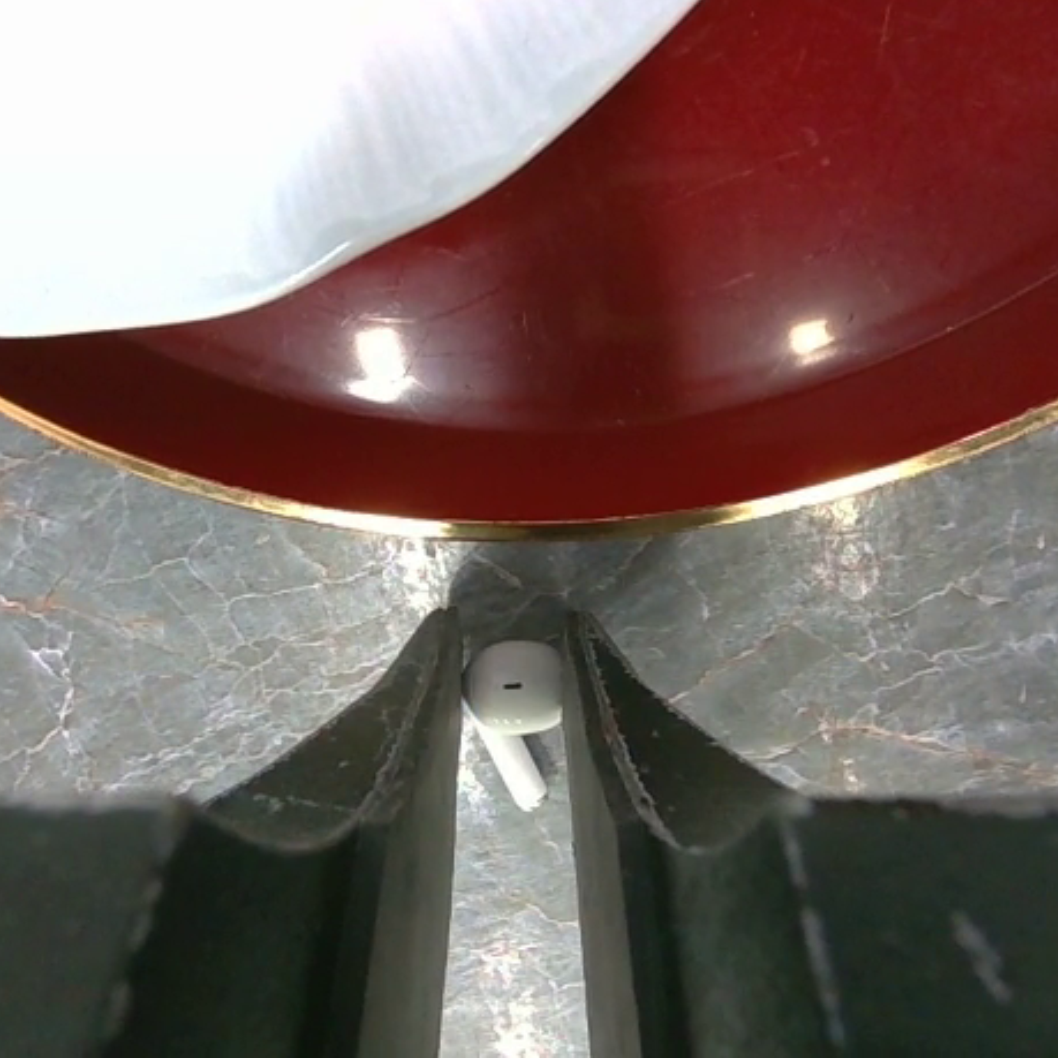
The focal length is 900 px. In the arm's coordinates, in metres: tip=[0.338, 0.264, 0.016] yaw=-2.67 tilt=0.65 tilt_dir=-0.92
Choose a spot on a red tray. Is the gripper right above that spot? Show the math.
Red tray: at (830, 229)
Where the gripper would land: (518, 623)
Error right in the picture: about 0.047 m
Error up in the picture: about 0.064 m
Picture right, in the arm's axes = (cos(yaw), sin(yaw)) = (cos(-2.67), sin(-2.67)) = (-0.891, -0.454)
Picture up, in the arm's axes = (-sin(yaw), cos(yaw)) = (0.454, -0.891)
Move = error right * picture right + error up * picture up = 0.047 * (-0.891, -0.454) + 0.064 * (0.454, -0.891) = (-0.013, -0.078) m
Target = tip + move = (0.338, 0.264) + (-0.013, -0.078) = (0.325, 0.186) m
Length of the move = sqrt((-0.013)^2 + (-0.078)^2) = 0.079 m
Lined up (within 0.02 m)? 0.079 >= 0.02, so no
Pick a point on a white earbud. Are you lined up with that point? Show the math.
White earbud: at (519, 694)
Where the gripper would land: (518, 623)
Error right in the picture: about 0.000 m
Error up in the picture: about -0.010 m
Picture right, in the arm's axes = (cos(yaw), sin(yaw)) = (cos(-2.67), sin(-2.67)) = (-0.891, -0.454)
Picture up, in the arm's axes = (-sin(yaw), cos(yaw)) = (0.454, -0.891)
Move = error right * picture right + error up * picture up = 0.000 * (-0.891, -0.454) + (-0.010) * (0.454, -0.891) = (-0.005, 0.009) m
Target = tip + move = (0.338, 0.264) + (-0.005, 0.009) = (0.333, 0.273) m
Length of the move = sqrt((-0.005)^2 + 0.009^2) = 0.010 m
Lined up (within 0.02 m)? 0.010 < 0.02, so yes
